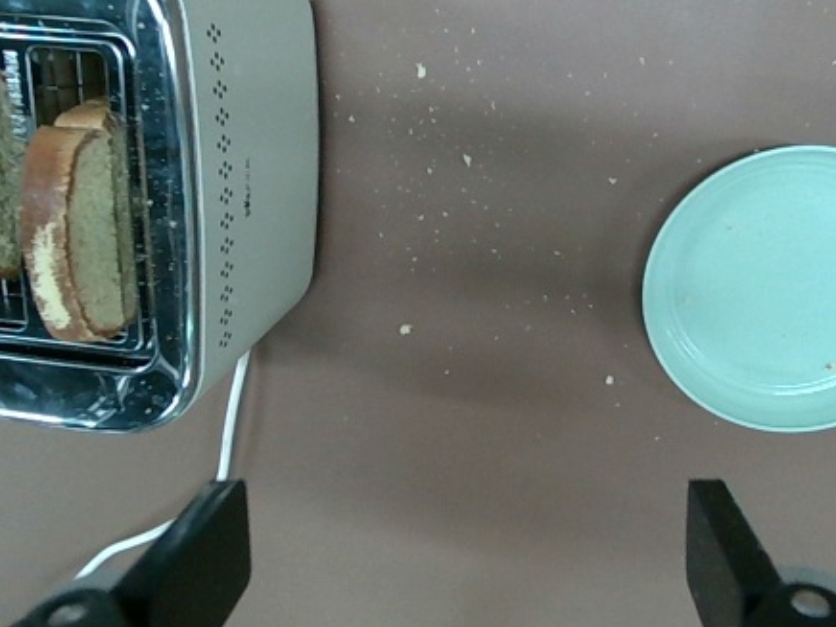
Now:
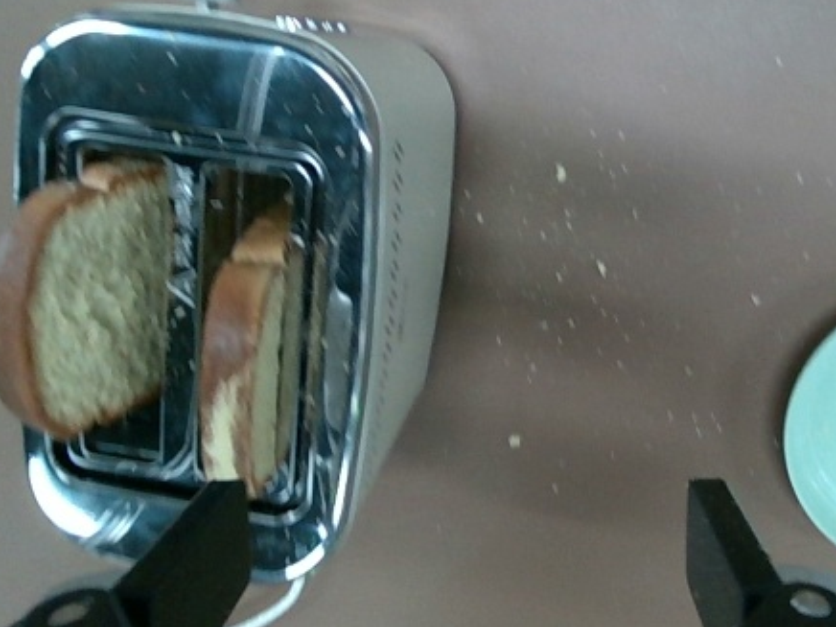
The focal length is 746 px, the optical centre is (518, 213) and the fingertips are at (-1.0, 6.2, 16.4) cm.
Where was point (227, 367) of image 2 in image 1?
[41, 215]
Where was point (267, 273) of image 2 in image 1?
[81, 135]
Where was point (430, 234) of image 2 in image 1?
[285, 125]
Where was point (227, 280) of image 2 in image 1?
[40, 140]
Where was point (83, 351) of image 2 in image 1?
out of view
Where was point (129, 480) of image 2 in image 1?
[2, 345]
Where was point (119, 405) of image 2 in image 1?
out of view
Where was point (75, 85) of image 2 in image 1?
out of view
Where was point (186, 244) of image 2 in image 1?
[20, 121]
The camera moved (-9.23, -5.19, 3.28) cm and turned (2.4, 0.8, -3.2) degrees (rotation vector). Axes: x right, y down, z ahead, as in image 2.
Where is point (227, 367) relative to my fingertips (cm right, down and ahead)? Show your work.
Match in image 1: (41, 215)
Lens distortion: small
With the camera's turn undone = (41, 215) rotated by (-2.4, -0.8, 3.2) degrees = (26, 219)
Parallax in x = 26 - 227 = -201 px
Pixels from centre = 26 - 518 = -492 px
Depth = (focal length · move right - pixels from centre · move ahead) / parallax = (746 · (-9.23) - (-492) · 3.28) / (-201) = (-6885.58 - (-1613.76)) / (-201) = -5271.82 / (-201) = 26.2 cm
Right of the camera = (x - centre x) · depth / focal length = (227 - 518) · 26.2 / 746 = -10.2 cm
Down from the camera = (y - centre y) · depth / focal length = (367 - 213) · 26.2 / 746 = 5.4 cm
From the fingertips = (right, down, depth) - fingertips = (-10.2, 5.4, 26.2) - (-1.0, 6.2, 16.4) = (-9.2, -0.8, 9.8) cm
Between the fingers? no
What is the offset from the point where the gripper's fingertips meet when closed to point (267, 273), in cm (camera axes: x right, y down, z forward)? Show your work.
Match in image 1: (81, 135)
Lens distortion: small
With the camera's turn undone = (81, 135) rotated by (-2.4, -0.8, 3.2) degrees = (73, 141)
Parallax in x = 73 - 267 = -194 px
Pixels from centre = 73 - 518 = -445 px
Depth = (focal length · move right - pixels from centre · move ahead) / parallax = (746 · (-9.23) - (-445) · 3.28) / (-194) = (-6885.58 - (-1459.6)) / (-194) = -5425.98 / (-194) = 28.0 cm
Right of the camera = (x - centre x) · depth / focal length = (267 - 518) · 28.0 / 746 = -9.4 cm
Down from the camera = (y - centre y) · depth / focal length = (273 - 213) · 28.0 / 746 = 2.3 cm
From the fingertips = (right, down, depth) - fingertips = (-9.4, 2.3, 28.0) - (-1.0, 6.2, 16.4) = (-8.4, -3.9, 11.6) cm
Between the fingers? no
